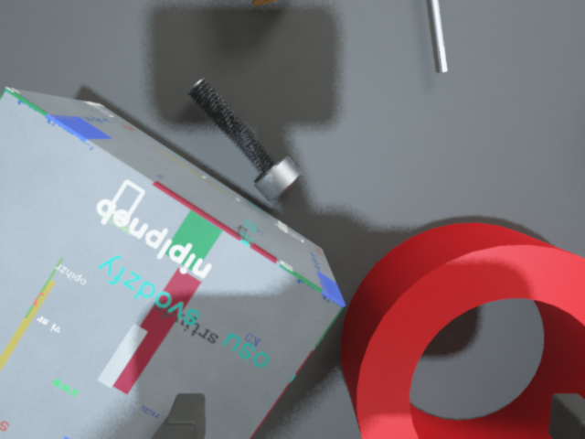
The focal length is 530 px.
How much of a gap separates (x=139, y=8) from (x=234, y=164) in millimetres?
74

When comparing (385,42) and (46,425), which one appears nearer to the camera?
(46,425)

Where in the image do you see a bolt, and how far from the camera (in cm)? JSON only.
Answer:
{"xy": [226, 120], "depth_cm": 21.3}

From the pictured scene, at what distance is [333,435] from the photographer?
251 mm

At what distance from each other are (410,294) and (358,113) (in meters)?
0.083

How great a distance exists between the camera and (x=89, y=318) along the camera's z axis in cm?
15.4

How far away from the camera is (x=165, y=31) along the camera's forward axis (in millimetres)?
219

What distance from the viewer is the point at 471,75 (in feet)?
0.742

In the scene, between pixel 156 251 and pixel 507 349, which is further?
pixel 507 349

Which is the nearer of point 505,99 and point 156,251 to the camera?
point 156,251

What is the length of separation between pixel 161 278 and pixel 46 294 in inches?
1.33

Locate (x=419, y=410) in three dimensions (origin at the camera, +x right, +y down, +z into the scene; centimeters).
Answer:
(6.0, 9.1, 25.0)

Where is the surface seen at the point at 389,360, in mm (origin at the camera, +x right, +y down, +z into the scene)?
(36, 52, 194)

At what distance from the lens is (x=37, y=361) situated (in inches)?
6.14

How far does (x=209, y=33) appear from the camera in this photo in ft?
0.720

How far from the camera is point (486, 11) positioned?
0.222 meters

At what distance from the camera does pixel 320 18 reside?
0.220m

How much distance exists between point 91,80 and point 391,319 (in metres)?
0.156

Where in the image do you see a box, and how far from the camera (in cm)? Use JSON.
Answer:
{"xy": [140, 283], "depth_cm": 15.3}
